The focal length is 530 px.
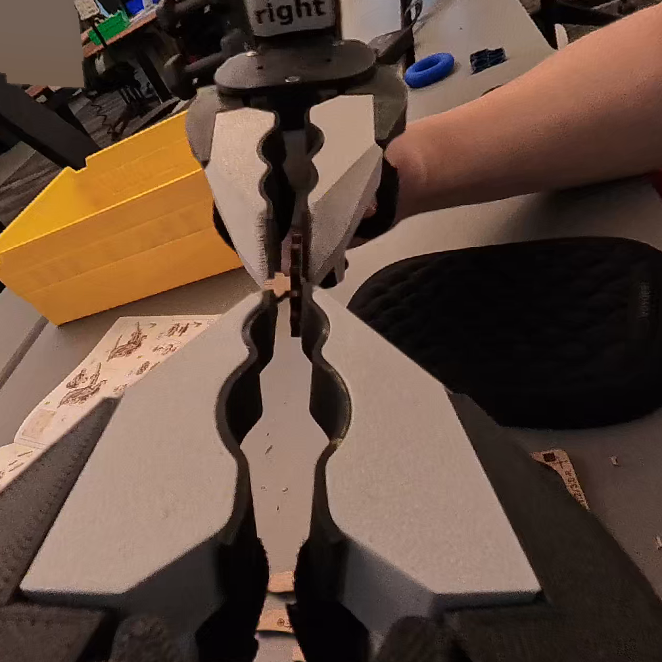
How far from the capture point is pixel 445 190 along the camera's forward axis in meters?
0.343

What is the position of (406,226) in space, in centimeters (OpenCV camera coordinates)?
(5.8, -8.3, 43.2)

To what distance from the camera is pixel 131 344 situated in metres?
0.468

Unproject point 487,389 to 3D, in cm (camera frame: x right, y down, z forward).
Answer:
(7.4, 2.9, 26.2)

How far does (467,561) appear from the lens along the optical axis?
0.225 ft

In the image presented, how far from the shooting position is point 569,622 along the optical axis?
0.063 m

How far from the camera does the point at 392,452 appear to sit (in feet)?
0.276

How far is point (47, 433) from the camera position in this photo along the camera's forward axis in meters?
0.407

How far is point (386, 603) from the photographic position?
67 mm

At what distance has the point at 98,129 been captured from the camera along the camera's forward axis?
4.441m

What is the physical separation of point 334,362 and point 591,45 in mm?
331

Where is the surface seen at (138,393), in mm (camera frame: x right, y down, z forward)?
(-35, 11, 94)

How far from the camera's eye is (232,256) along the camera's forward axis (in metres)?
0.481
